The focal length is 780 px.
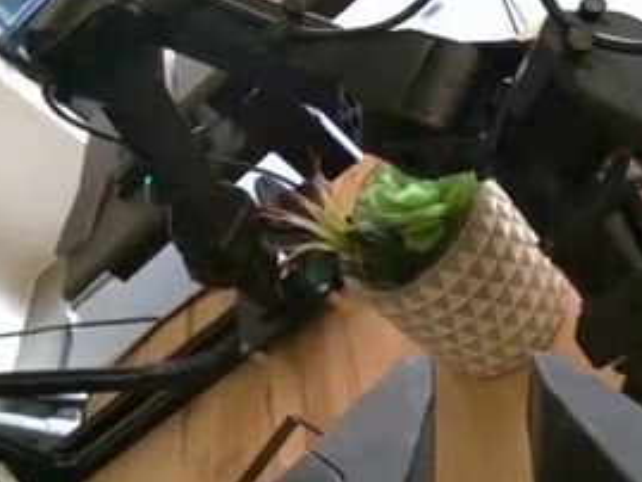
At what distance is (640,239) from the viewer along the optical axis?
1.215 ft

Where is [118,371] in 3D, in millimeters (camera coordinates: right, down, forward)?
(-216, 141, 862)

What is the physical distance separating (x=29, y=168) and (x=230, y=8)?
3706 millimetres

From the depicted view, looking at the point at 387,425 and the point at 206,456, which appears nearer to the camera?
the point at 387,425

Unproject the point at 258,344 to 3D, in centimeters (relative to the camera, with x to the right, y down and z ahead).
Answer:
(-6.2, 10.8, 81.3)

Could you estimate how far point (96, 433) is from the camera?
37.11 inches

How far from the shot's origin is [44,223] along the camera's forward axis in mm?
4022

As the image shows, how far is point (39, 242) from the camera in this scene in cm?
404.3

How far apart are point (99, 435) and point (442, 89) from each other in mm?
690

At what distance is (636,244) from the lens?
1.217 ft

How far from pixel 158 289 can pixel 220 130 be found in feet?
0.905

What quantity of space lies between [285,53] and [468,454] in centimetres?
31.3

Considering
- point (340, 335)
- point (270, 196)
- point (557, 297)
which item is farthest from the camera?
point (270, 196)

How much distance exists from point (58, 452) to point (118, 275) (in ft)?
0.976

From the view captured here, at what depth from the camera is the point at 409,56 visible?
1.383ft

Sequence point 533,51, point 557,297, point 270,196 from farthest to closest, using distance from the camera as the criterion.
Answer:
point 270,196, point 557,297, point 533,51

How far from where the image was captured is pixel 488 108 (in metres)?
0.415

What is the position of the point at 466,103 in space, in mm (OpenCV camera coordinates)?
(80, -75, 415)

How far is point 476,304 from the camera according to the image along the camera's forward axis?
0.512 meters

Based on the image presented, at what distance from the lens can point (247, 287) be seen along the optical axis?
786mm

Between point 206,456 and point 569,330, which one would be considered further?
point 206,456

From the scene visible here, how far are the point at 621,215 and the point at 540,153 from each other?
0.173 feet

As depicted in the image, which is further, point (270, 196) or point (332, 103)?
point (270, 196)
